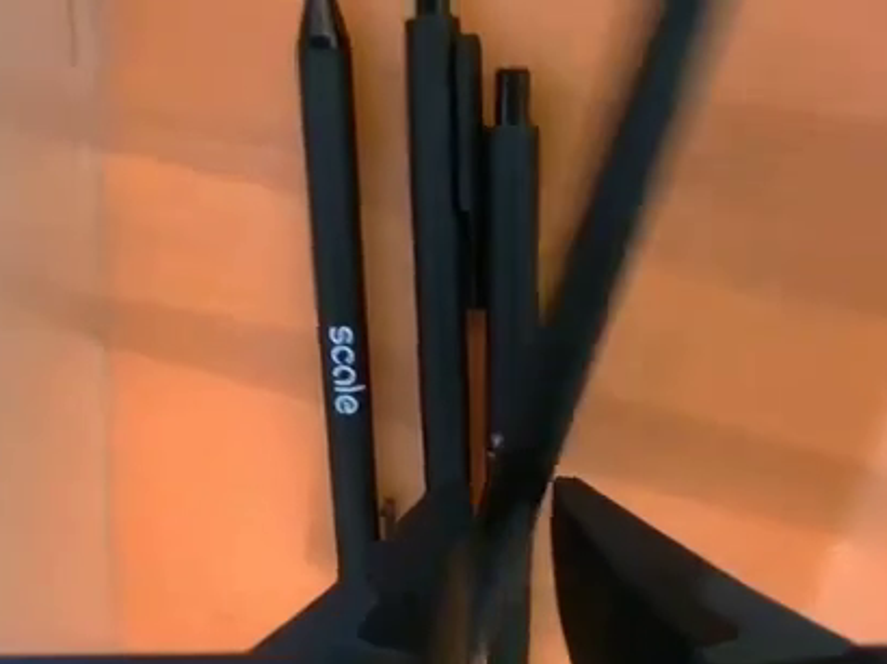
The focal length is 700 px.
Where do I need to move, side to side and up and down, to be pointing at the slim black pen located at (327, 70) (metres)?
Answer: 0.032 meters to the left, 0.065 meters up
